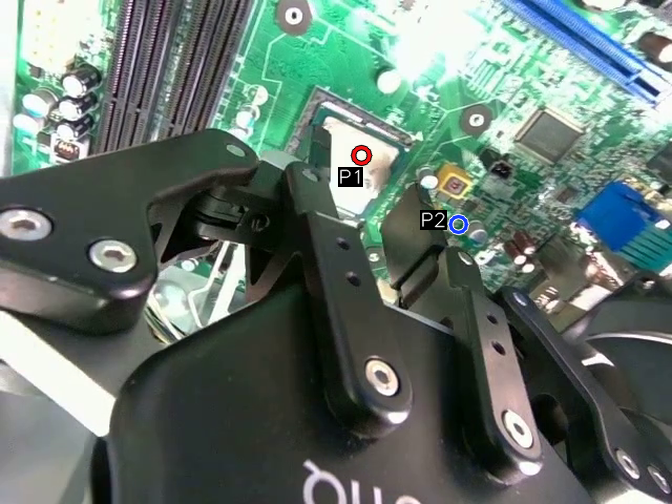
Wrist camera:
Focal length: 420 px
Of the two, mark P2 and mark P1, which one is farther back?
mark P2
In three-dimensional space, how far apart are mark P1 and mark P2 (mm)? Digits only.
58
